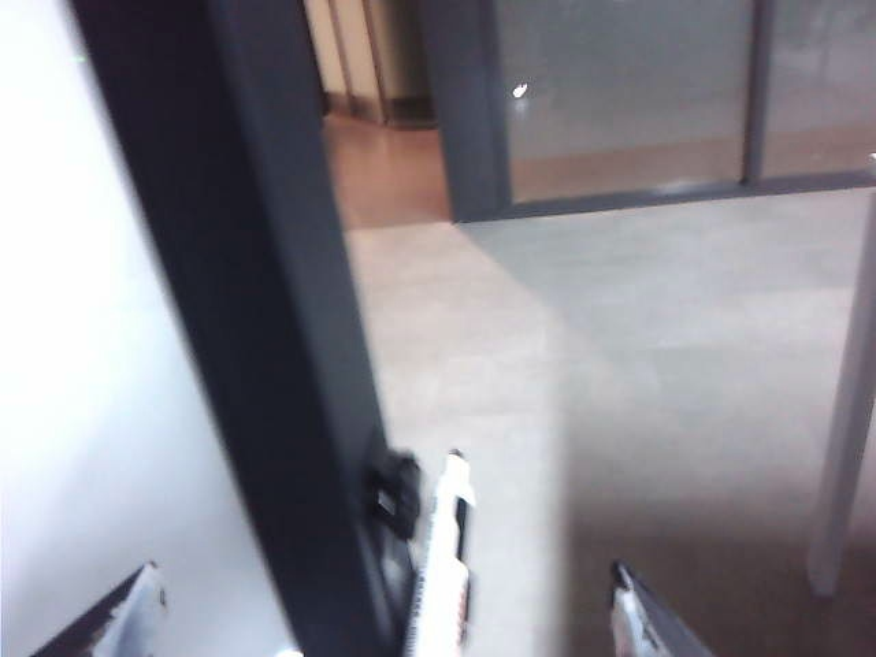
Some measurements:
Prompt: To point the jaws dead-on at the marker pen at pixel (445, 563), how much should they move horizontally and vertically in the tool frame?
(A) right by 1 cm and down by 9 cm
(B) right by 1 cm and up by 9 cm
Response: A

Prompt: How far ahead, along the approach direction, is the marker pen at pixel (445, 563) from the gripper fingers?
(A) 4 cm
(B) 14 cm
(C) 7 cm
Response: C

